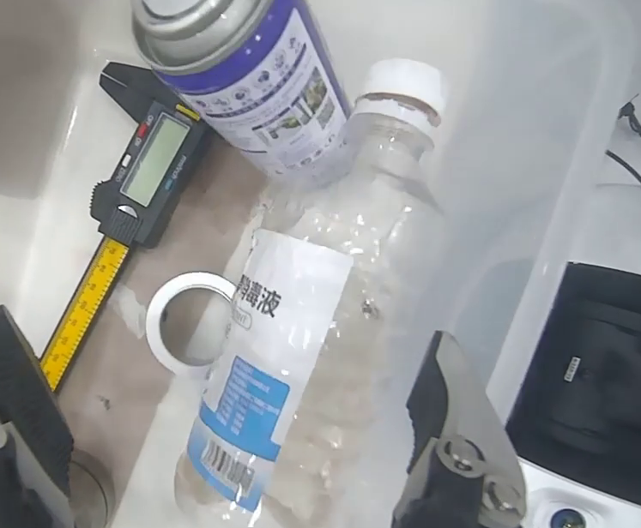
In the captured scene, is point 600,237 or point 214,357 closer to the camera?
point 214,357

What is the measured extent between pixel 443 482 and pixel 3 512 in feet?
0.271

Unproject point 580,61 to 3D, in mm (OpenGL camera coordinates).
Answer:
(66, 52, -123)

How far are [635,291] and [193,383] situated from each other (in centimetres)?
70.0

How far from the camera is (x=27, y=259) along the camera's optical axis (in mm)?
181

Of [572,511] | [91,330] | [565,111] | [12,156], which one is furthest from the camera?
[572,511]

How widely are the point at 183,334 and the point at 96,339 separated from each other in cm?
4.4

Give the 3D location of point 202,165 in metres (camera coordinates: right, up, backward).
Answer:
(-0.056, 0.047, -0.195)

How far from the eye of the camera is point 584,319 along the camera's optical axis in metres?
0.739

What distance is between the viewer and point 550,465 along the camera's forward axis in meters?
0.631

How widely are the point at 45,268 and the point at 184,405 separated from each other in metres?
0.099

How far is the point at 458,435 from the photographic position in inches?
3.71

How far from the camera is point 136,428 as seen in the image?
184 millimetres

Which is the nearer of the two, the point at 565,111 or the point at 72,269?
the point at 565,111

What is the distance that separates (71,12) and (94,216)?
0.089m

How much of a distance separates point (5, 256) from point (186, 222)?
0.091 metres

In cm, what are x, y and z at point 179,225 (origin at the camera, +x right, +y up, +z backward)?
(-6.7, 1.9, -19.2)

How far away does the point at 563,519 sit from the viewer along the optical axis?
593 millimetres

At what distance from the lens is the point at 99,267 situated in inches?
7.05

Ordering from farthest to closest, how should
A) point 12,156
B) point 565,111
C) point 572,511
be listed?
point 572,511 → point 12,156 → point 565,111

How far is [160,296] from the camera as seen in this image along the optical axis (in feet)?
0.610

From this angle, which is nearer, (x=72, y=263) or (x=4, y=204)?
(x=4, y=204)

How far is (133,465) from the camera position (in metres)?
0.183
